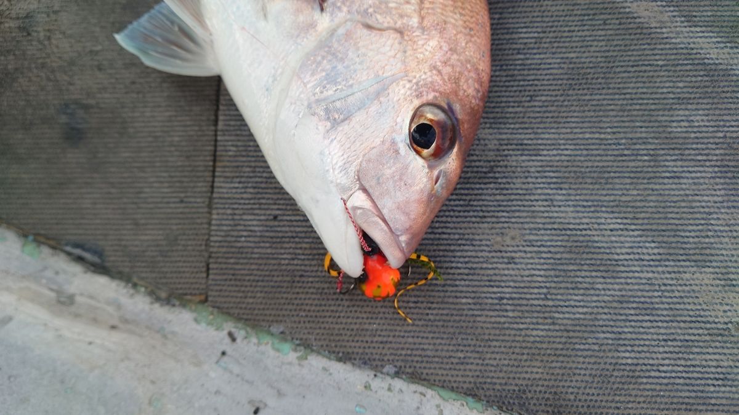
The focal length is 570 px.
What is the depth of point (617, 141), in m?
0.343
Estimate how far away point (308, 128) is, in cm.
25.4
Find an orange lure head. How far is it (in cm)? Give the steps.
Position in the image: (379, 278)
Edge pixels: (376, 254), (382, 299)
Size in the image = sqrt((382 - 376)**2 + (299 - 254)**2) = 45 px
True size ~ 2.5 cm
Depth = focal length * true size / size in the image = 570 * 2.5 / 45 = 31.7 cm
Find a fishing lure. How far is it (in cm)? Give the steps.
Position in the image: (383, 278)
Edge pixels: (326, 272), (442, 279)
Size in the image = sqrt((442 - 326)**2 + (279 - 272)**2) = 116 px
True size ~ 6.3 cm
Depth = focal length * true size / size in the image = 570 * 6.3 / 116 = 31.0 cm
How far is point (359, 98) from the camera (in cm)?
25.2
